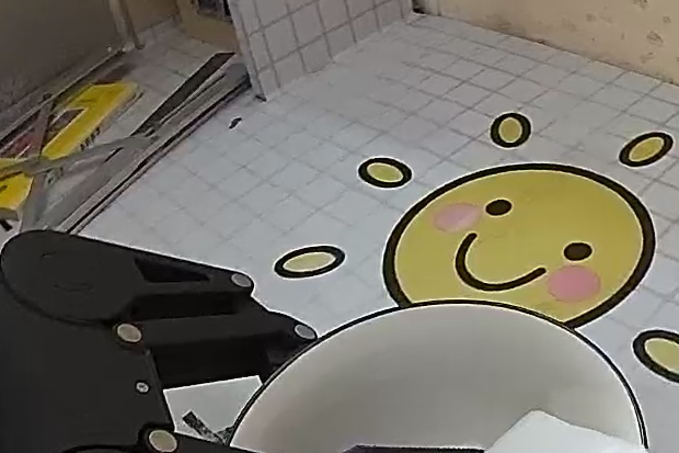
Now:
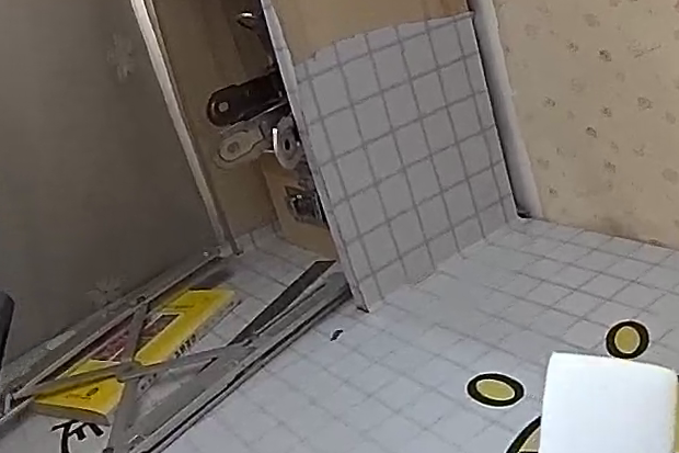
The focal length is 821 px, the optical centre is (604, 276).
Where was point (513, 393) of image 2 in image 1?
[401, 175]
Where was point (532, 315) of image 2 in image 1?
[422, 104]
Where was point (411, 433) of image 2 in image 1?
[304, 214]
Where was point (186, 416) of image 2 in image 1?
[92, 205]
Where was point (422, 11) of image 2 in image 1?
out of view
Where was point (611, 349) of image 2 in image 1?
[495, 137]
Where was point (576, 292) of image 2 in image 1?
[465, 84]
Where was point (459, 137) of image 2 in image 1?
out of view
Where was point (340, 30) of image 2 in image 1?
out of view
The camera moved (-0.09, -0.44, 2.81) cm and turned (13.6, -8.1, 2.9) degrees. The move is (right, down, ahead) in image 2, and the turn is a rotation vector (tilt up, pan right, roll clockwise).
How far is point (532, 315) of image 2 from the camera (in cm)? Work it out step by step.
Match in image 1: (422, 104)
Lens distortion: small
With the camera's turn undone = (422, 104) rotated by (-13.6, 8.1, -2.9) degrees = (540, 309)
Disparity in x = 540 - 532 = 8 px, too small to triangulate
Depth by eye ≈ 45.2 cm
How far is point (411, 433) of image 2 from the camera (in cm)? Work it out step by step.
Match in image 1: (304, 214)
Lens distortion: too large to triangulate
Depth by eye ≈ 37.5 cm
